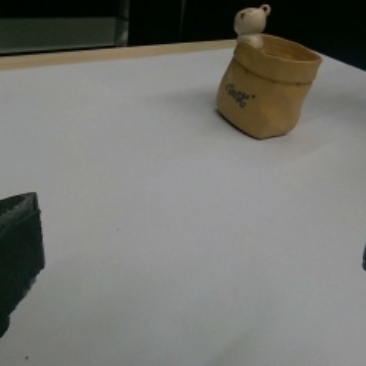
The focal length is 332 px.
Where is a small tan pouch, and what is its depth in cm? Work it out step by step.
Position in the image: (267, 87)
Edges: (229, 64), (311, 83)
Apparent size = sqrt((311 - 229)^2 + (83 - 64)^2) = 84 px
True size: about 7.7 cm
Depth = focal length * true size / apparent size = 332 * 7.7 / 84 = 30.4 cm
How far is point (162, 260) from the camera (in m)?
0.19
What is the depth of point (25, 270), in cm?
7.8
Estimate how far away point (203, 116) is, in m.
0.34
